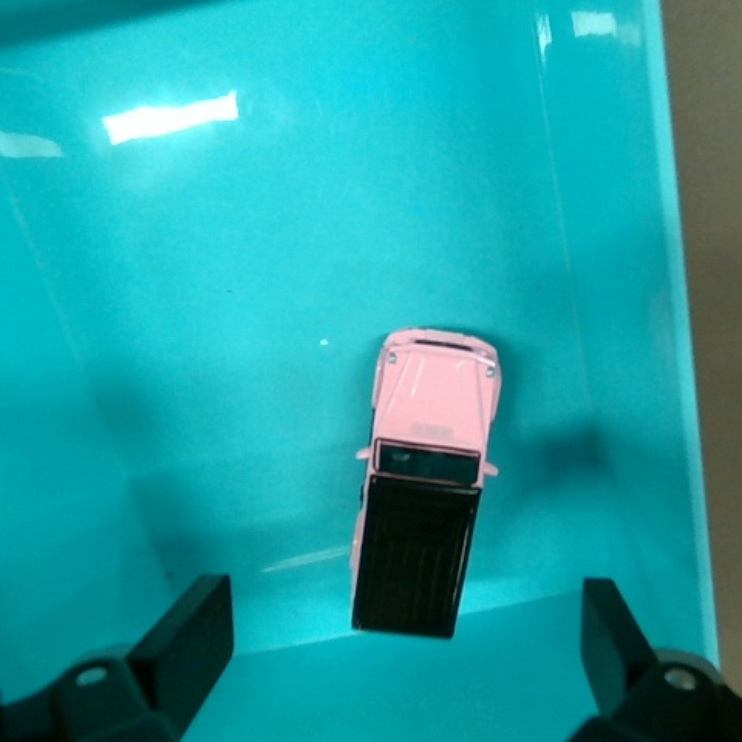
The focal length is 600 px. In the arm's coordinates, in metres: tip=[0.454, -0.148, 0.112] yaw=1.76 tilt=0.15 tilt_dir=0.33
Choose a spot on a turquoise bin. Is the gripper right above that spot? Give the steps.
Turquoise bin: pixel (212, 194)
Spot straight below the gripper: (417, 487)
Gap right in the image ~ -0.082 m
Gap up in the image ~ 0.108 m
Image right, in the arm's axes = (cos(yaw), sin(yaw)) = (cos(1.76), sin(1.76)) = (-0.188, 0.982)
Image up, in the arm's axes = (-sin(yaw), cos(yaw)) = (-0.982, -0.188)
Move = gap right * image right + gap up * image up = -0.082 * (-0.188, 0.982) + 0.108 * (-0.982, -0.188) = (-0.091, -0.101) m
New position = tip + move = (0.454, -0.148) + (-0.091, -0.101) = (0.363, -0.249) m
Length of the move = sqrt((-0.091)**2 + (-0.101)**2) = 0.136 m
Lined up (within 0.02 m)? 0.136 >= 0.02, so no
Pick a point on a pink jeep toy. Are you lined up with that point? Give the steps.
Pink jeep toy: pixel (436, 387)
Spot straight below the gripper: (417, 487)
Gap right in the image ~ 0.009 m
Gap up in the image ~ 0.034 m
Image right, in the arm's axes = (cos(yaw), sin(yaw)) = (cos(1.76), sin(1.76)) = (-0.188, 0.982)
Image up, in the arm's axes = (-sin(yaw), cos(yaw)) = (-0.982, -0.188)
Move = gap right * image right + gap up * image up = 0.009 * (-0.188, 0.982) + 0.034 * (-0.982, -0.188) = (-0.035, 0.002) m
New position = tip + move = (0.454, -0.148) + (-0.035, 0.002) = (0.419, -0.146) m
Length of the move = sqrt((-0.035)**2 + 0.002**2) = 0.035 m
Lined up (within 0.02 m)? 0.035 >= 0.02, so no
